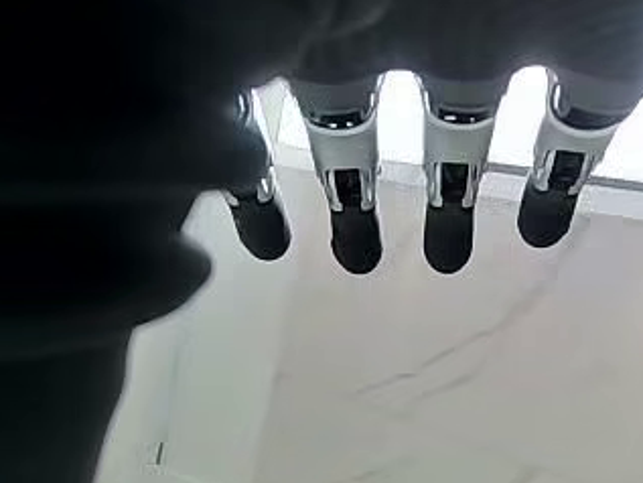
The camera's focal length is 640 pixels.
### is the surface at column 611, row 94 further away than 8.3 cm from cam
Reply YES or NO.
YES.

